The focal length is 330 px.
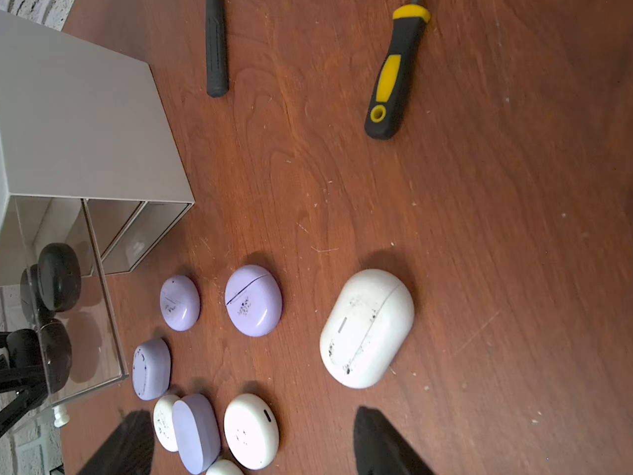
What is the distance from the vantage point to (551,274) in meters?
0.162

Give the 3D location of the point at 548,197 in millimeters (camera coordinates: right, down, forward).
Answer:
(95, -15, 162)

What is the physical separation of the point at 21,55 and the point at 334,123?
25.4cm

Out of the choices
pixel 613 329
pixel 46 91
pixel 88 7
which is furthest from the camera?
pixel 88 7

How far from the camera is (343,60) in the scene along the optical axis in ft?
0.691

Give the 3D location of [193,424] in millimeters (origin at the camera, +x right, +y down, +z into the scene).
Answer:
(-105, 149, 270)

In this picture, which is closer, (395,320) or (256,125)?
(395,320)

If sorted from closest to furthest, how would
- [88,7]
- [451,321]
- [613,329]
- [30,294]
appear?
[613,329], [451,321], [30,294], [88,7]

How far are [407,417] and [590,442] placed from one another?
2.87 inches

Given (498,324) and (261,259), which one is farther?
(261,259)

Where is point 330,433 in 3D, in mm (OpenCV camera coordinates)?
(8, 120, 224)

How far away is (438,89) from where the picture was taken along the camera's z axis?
7.19 inches

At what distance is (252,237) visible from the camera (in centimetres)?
25.7

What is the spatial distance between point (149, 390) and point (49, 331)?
0.477 feet

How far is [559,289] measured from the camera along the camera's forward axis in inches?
6.34

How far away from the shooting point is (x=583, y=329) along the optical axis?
0.158 metres

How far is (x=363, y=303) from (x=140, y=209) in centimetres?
21.2

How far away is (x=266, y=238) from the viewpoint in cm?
24.9

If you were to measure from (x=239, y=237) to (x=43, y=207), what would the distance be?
0.142 metres

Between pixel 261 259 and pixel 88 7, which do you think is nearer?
pixel 261 259

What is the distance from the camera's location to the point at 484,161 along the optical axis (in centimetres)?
17.3

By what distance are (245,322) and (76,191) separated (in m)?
0.150

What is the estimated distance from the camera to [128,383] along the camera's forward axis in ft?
1.234
